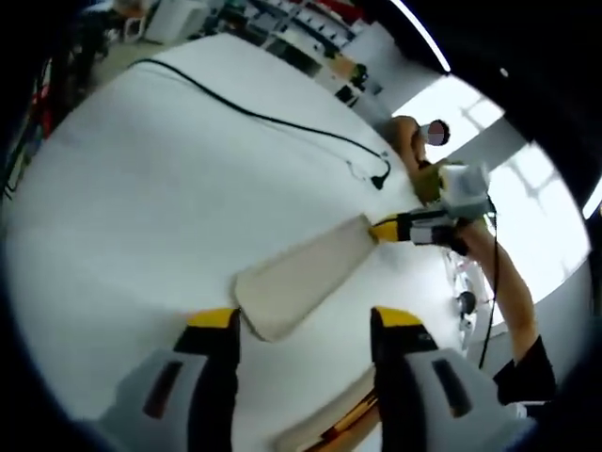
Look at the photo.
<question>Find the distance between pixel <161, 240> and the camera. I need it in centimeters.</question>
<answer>10.9 cm</answer>
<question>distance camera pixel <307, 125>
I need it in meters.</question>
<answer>0.354 m</answer>
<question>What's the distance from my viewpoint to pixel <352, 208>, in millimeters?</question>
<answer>303 mm</answer>
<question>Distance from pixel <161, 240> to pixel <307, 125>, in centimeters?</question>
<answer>33.5 cm</answer>
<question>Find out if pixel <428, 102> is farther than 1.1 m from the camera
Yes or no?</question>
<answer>yes</answer>
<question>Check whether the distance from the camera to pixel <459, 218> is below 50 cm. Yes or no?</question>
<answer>yes</answer>
